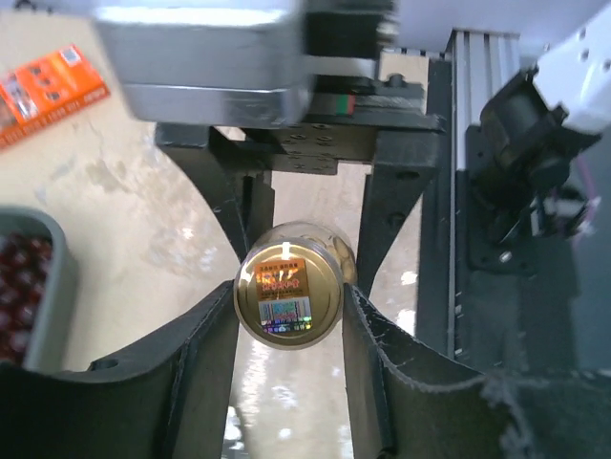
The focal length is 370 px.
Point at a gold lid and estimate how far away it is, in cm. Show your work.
Location: (289, 286)
Endpoints: (288, 239), (288, 348)
Size in pixels = 348 − 239 = 109 px
Physical size ≈ 3.9 cm
Depth = focal length × physical size / size in pixels = 370 × 3.9 / 109 = 13.2 cm
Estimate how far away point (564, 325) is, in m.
0.363
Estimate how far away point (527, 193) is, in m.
0.384
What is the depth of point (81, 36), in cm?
57.7
